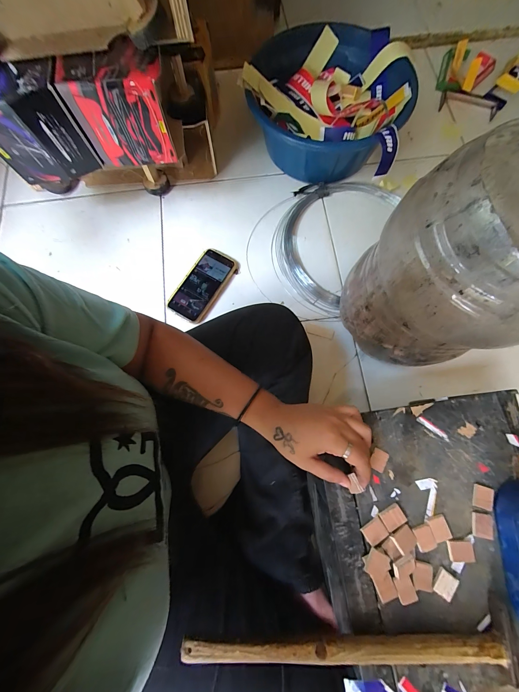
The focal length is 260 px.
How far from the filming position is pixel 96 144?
463 millimetres

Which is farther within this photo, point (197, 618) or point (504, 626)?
point (197, 618)

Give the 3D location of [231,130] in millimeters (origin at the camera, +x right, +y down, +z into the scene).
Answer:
(-76, -572, 700)

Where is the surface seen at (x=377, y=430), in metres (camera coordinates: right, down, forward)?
(0.146, 0.104, 0.326)

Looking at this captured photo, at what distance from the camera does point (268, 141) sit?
1.895ft

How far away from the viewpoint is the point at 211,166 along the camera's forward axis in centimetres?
65.0

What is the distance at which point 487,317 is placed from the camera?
0.274 meters

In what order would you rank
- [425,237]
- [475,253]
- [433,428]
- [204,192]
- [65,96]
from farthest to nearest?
[204,192]
[65,96]
[433,428]
[425,237]
[475,253]

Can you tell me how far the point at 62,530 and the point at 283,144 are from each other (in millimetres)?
687

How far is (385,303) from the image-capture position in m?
0.382

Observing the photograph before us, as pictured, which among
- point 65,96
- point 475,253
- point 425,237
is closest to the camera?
point 475,253

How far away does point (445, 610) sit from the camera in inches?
10.94

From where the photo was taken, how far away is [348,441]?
0.905ft

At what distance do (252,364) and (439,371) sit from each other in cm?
40.8

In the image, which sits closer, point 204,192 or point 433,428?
point 433,428

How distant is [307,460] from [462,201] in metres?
0.303

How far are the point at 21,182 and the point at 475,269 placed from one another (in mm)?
931

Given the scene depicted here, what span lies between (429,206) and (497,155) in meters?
0.165

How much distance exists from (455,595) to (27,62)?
0.884m

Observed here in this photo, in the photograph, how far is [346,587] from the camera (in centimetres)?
28.9

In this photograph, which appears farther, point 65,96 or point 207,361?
point 65,96

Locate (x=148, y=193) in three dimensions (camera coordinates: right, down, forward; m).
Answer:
(-0.267, -0.366, 0.633)

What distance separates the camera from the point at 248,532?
1.356 ft
